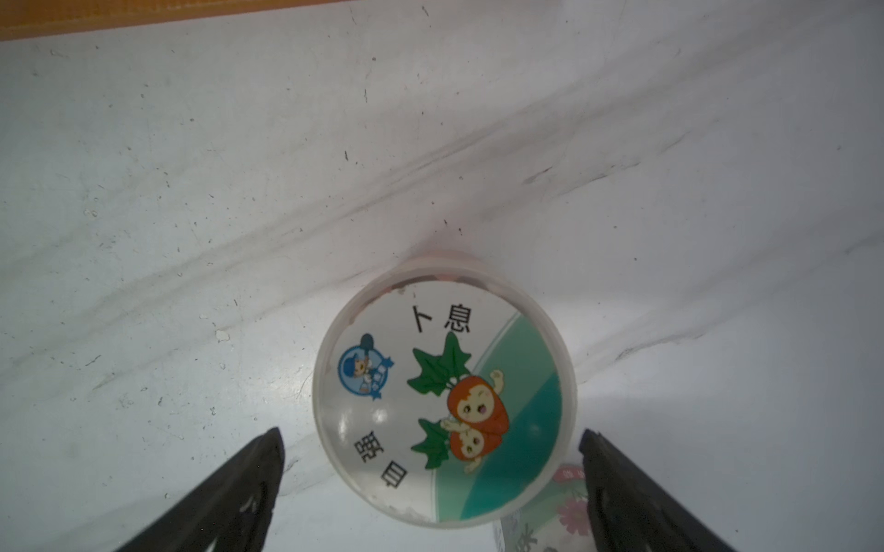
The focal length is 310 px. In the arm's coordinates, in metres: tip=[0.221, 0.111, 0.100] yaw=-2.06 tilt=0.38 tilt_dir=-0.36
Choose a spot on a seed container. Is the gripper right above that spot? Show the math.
Seed container: pixel (445, 396)
Spot straight below the gripper: (431, 447)
Gap right in the image ≈ 0.004 m
Gap up in the image ≈ 0.016 m
Image right, in the arm's axes = (cos(yaw), sin(yaw)) = (cos(-2.06), sin(-2.06)) = (-0.470, -0.883)
Image up, in the arm's axes = (-sin(yaw), cos(yaw)) = (0.883, -0.470)
Move = gap right × image right + gap up × image up = 0.004 × (-0.470, -0.883) + 0.016 × (0.883, -0.470) = (0.012, -0.011) m
Goal = tip + move = (0.221, 0.111) + (0.012, -0.011) = (0.233, 0.100) m
Length of the move = √(0.012² + (-0.011)²) = 0.016 m
Lined up (within 0.02 m)? 0.016 < 0.02, so yes
